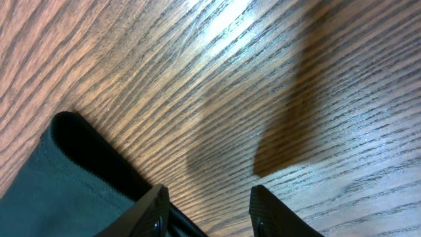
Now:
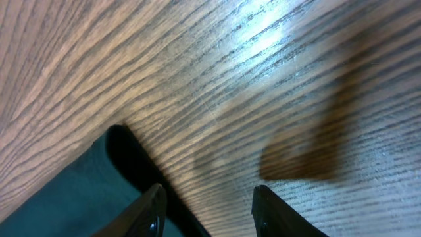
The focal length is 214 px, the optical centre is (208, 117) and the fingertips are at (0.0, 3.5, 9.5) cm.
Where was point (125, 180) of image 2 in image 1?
[81, 167]
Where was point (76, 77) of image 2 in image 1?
[12, 66]
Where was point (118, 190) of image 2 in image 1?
[79, 179]
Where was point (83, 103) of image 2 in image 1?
[27, 94]
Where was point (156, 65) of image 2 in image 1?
[92, 40]
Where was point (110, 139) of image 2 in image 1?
[56, 126]
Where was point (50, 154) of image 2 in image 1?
[8, 156]
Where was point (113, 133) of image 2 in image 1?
[60, 120]
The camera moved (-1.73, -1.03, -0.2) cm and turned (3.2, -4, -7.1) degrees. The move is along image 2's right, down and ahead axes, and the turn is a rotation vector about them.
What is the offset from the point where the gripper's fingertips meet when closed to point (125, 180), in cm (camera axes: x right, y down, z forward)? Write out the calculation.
In image 1: (81, 167)
Lens distortion: small
Corrected for the turn = (81, 167) rotated by (-3.2, 4, 7.1) degrees = (93, 163)
Disparity in x = 93 - 125 = -32 px
Pixels from centre = 93 - 208 = -115 px
Depth = (focal length * move right - pixels from centre * move ahead) / disparity = (214 * (-1.73) - (-115) * (-0.2)) / (-32) = (-370.22 - 23) / (-32) = -393.22 / (-32) = 12.3 cm
Right of the camera = (x - centre x) * depth / focal length = (125 - 208) * 12.3 / 214 = -4.8 cm
Down from the camera = (y - centre y) * depth / focal length = (180 - 117) * 12.3 / 214 = 3.6 cm
Offset = (right, down, depth) - fingertips = (-4.8, 3.6, 12.3) - (0.0, 3.5, 9.5) = (-4.8, 0.1, 2.8) cm
Is that point where the fingertips would close? no
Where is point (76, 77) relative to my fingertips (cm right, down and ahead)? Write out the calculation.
In image 1: (12, 66)
Lens distortion: small
Corrected for the turn = (12, 66) rotated by (-3.2, 4, 7.1) degrees = (47, 60)
Disparity in x = 47 - 76 = -29 px
Pixels from centre = 47 - 208 = -161 px
Depth = (focal length * move right - pixels from centre * move ahead) / disparity = (214 * (-1.73) - (-161) * (-0.2)) / (-29) = (-370.22 - 32.2) / (-29) = -402.42 / (-29) = 13.9 cm
Right of the camera = (x - centre x) * depth / focal length = (76 - 208) * 13.9 / 214 = -8.6 cm
Down from the camera = (y - centre y) * depth / focal length = (77 - 117) * 13.9 / 214 = -2.6 cm
Offset = (right, down, depth) - fingertips = (-8.6, -2.6, 13.9) - (0.0, 3.5, 9.5) = (-8.6, -6.1, 4.4) cm
Is that point where the fingertips would close? no
